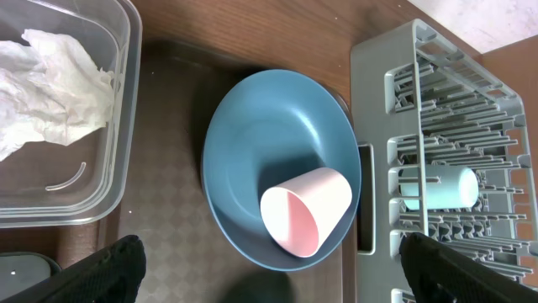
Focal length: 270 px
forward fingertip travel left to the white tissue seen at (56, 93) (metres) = 0.090
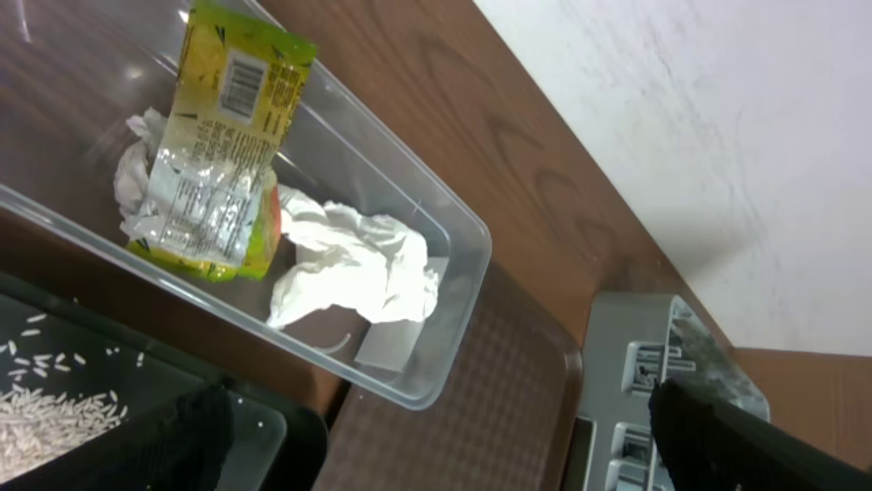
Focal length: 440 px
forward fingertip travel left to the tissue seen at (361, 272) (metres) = 0.178
